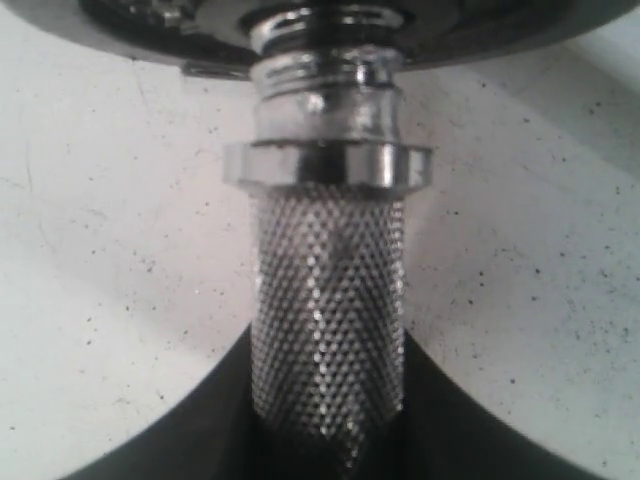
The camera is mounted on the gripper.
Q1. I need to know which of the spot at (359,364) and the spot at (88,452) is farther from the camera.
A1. The spot at (88,452)

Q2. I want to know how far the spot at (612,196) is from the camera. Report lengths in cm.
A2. 12.1 centimeters

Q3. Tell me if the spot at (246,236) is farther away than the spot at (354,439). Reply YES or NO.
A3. YES

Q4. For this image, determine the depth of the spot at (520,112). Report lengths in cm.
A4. 12.1 centimeters

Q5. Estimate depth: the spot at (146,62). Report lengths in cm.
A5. 12.7 centimeters

